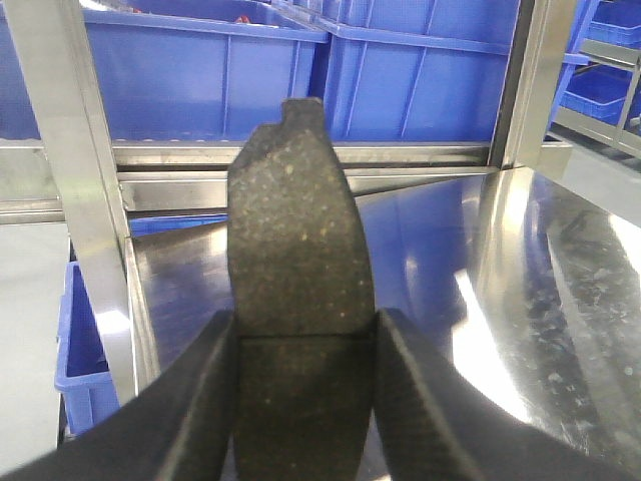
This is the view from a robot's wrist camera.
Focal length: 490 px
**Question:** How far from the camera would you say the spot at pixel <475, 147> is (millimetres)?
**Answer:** Approximately 794 millimetres.

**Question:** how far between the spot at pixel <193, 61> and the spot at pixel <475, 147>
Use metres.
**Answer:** 0.450 metres or so.

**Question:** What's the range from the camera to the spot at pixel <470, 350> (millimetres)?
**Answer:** It's about 439 millimetres away.

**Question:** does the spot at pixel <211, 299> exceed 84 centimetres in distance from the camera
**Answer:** No

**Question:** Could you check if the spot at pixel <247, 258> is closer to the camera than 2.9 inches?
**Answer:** No

